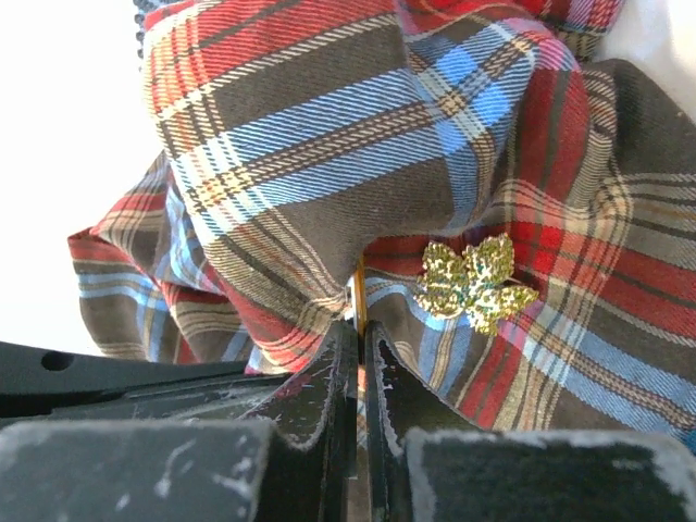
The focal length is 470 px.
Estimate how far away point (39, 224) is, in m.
0.611
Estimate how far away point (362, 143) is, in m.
0.106
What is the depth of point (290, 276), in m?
0.127
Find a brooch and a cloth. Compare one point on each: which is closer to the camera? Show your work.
Brooch: pixel (475, 281), depth ≈ 17.5 cm
Cloth: pixel (370, 141), depth ≈ 10.6 cm
Comparison: 10.6 < 17.5
Answer: cloth
